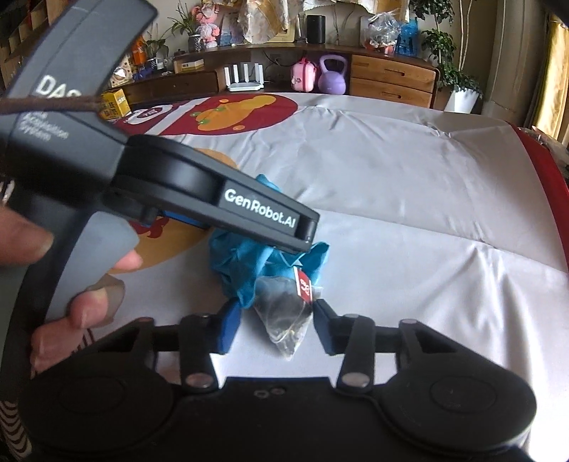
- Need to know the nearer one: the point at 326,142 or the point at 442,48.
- The point at 326,142.
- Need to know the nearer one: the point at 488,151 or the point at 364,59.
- The point at 488,151.
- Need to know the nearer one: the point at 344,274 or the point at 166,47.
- The point at 344,274.
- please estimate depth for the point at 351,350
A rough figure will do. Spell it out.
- Seven centimetres.
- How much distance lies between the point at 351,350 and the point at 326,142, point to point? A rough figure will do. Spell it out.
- Thirty-one centimetres.
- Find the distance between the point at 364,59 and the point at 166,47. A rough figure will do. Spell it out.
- One hundred fifty-seven centimetres.
